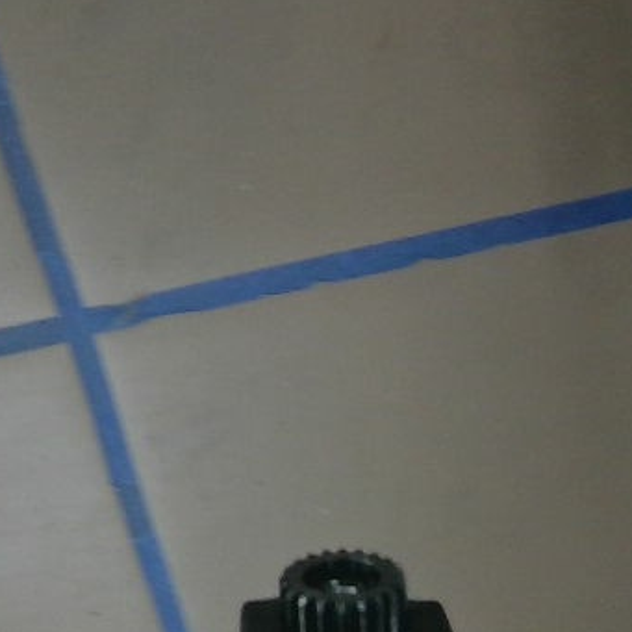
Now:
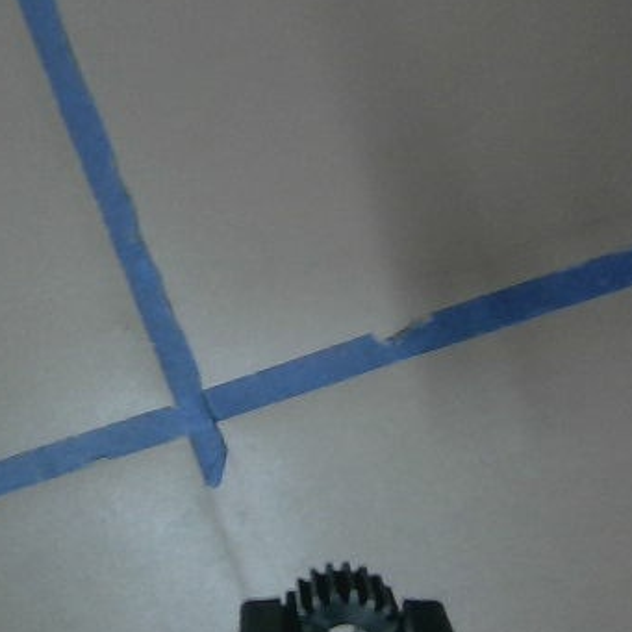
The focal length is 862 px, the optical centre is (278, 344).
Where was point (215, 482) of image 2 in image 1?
out of view
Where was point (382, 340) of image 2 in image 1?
out of view
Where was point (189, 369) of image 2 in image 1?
out of view
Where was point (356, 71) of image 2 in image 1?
out of view
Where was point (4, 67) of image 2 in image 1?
out of view
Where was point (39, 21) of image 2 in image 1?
out of view
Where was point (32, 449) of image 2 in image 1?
out of view
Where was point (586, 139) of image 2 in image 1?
out of view
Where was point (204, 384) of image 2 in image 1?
out of view
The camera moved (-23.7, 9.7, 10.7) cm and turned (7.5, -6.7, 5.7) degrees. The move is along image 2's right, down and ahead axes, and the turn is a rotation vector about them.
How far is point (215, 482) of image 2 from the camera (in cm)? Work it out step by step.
In image 1: out of view, so can't triangulate
Depth ~ 24.8 cm
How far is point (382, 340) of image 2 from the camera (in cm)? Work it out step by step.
In image 1: out of view, so can't triangulate
Depth ~ 23.4 cm
